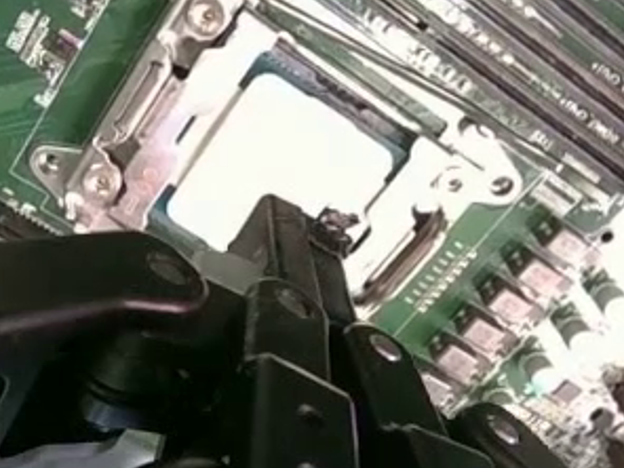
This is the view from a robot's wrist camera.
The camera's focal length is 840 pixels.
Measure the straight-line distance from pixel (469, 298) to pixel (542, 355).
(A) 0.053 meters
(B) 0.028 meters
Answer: (B) 0.028 meters
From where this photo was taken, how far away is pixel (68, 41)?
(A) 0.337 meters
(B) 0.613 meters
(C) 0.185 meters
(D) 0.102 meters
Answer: (C) 0.185 meters
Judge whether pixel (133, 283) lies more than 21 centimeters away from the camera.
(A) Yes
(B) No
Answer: (B) No
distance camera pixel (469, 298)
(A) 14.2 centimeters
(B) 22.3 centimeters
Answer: (B) 22.3 centimeters
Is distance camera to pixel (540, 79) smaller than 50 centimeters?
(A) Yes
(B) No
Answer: (A) Yes
